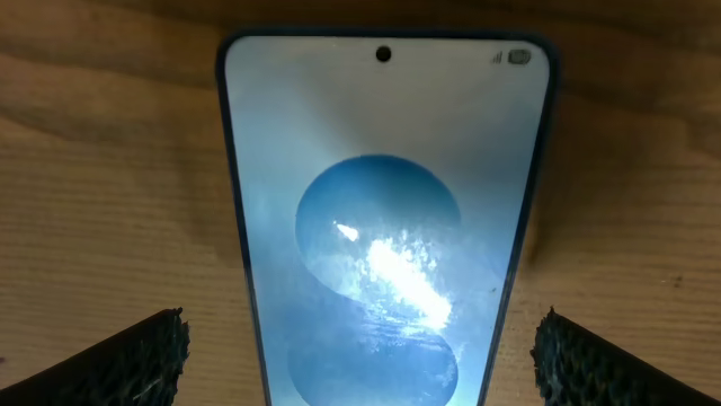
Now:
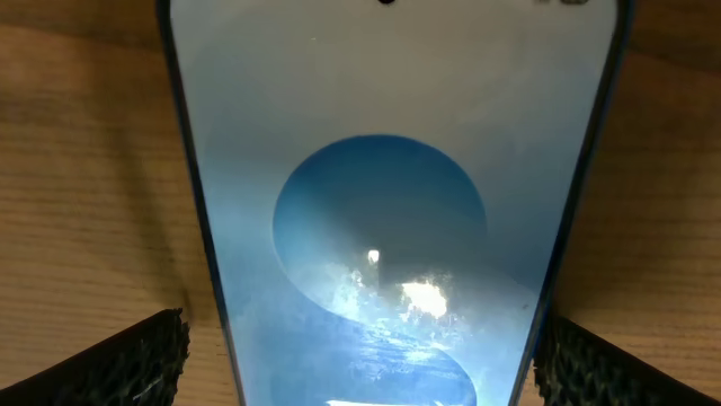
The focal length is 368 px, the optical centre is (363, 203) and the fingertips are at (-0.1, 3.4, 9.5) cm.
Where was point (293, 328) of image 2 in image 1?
[308, 307]
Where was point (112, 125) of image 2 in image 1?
[171, 145]
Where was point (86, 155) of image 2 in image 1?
[147, 168]
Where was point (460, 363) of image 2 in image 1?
[444, 337]
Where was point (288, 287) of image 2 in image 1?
[305, 273]
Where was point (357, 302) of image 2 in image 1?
[360, 286]
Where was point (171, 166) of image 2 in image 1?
[216, 177]
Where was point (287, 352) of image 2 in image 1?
[303, 327]
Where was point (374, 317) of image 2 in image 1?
[374, 298]
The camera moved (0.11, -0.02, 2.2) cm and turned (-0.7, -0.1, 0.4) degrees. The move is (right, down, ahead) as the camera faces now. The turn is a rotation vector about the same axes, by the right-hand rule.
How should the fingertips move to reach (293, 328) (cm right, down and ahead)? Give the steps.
In image 1: (308, 307)
Lens distortion: small
Without the rotation = (308, 307) rotated by (0.7, 0.1, -0.4) degrees = (310, 303)
Parallax in y = 303 − 328 = -25 px
Pixels from centre = 303 − 203 = 100 px
Depth = (focal length × move down − pixels from centre × move ahead) / parallax = (368 × (-0.02) − 100 × 2.2) / (-25) = (-7.36 − 220) / (-25) = -227.36 / (-25) = 9.1 cm
Right of the camera = (x − centre x) × depth / focal length = (293 − 363) × 9.1 / 368 = -1.7 cm
Down from the camera = (y − centre y) × depth / focal length = (328 − 203) × 9.1 / 368 = 3.1 cm
From the fingertips = (right, down, depth) − fingertips = (-1.7, 3.1, 9.1) − (-0.1, 3.4, 9.5) = (-1.6, -0.3, -0.4) cm
If I closed now, would that point be between the fingertips? yes
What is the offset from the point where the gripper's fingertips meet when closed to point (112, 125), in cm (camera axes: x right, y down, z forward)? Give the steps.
In image 1: (171, 145)
Lens distortion: small
Without the rotation = (171, 145) rotated by (0.7, 0.1, -0.4) degrees = (171, 142)
Parallax in x = 171 − 112 = 59 px
Pixels from centre = 171 − 363 = -192 px
Depth = (focal length × move right − pixels from centre × move ahead) / parallax = (368 × 0.11 − (-192) × 2.2) / 59 = (40.48 − (-422.4)) / 59 = 462.88 / 59 = 7.8 cm
Right of the camera = (x − centre x) × depth / focal length = (112 − 363) × 7.8 / 368 = -5.3 cm
Down from the camera = (y − centre y) × depth / focal length = (125 − 203) × 7.8 / 368 = -1.7 cm
From the fingertips = (right, down, depth) − fingertips = (-5.3, -1.7, 7.8) − (-0.1, 3.4, 9.5) = (-5.2, -5.1, -1.7) cm
If I closed now, would that point be between the fingertips? no
